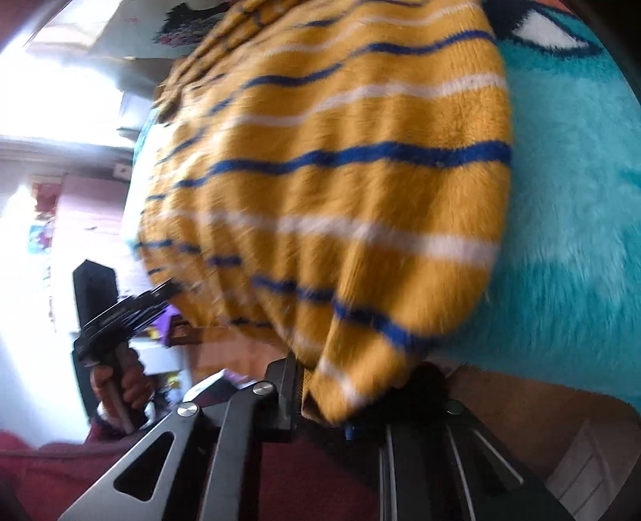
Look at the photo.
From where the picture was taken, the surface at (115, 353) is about 8.6 inches away.
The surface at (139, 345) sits 56.3 inches from the camera.
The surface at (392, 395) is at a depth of 2.9 inches.
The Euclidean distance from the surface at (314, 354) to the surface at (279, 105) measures 3.6 inches.
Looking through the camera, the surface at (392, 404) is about 2.8 inches away.
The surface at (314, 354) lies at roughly 3.3 inches from the camera.
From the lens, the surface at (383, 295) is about 2.4 inches away.
